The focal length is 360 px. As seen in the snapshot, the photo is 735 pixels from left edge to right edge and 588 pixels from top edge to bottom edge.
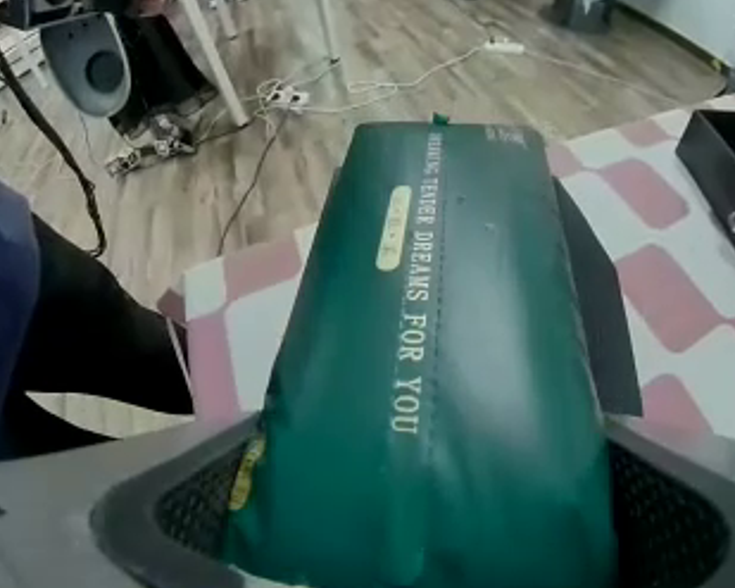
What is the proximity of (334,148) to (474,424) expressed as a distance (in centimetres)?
157.8

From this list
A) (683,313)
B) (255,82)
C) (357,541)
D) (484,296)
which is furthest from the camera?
(255,82)

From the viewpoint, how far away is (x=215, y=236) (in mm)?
1385

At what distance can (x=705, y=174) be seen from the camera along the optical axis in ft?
0.776

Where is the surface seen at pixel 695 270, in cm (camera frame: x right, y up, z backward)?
(26.4, 1.0, -21.9)

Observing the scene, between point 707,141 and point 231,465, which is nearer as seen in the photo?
point 231,465

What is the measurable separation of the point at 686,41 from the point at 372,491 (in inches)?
122.68

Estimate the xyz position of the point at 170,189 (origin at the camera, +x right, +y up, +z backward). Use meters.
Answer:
(-0.937, 0.461, -1.565)

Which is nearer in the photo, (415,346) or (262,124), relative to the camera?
(415,346)

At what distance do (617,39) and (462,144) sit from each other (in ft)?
9.003

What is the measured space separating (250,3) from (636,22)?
3.307 meters

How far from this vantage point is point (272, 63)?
1.945 metres

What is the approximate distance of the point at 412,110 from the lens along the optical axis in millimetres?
1538

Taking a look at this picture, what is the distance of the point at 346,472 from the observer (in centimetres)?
7.0

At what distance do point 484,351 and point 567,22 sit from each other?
107.80 inches

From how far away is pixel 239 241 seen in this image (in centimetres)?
135.1

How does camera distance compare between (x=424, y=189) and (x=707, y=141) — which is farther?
(x=707, y=141)

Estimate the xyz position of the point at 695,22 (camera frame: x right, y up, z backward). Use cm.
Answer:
(213.2, 174.9, -133.6)

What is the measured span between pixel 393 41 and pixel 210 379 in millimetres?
2293

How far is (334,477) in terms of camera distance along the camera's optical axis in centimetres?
7.0

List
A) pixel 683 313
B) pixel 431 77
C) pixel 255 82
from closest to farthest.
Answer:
1. pixel 683 313
2. pixel 431 77
3. pixel 255 82

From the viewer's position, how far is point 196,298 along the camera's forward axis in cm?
28.7

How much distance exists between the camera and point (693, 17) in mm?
1331
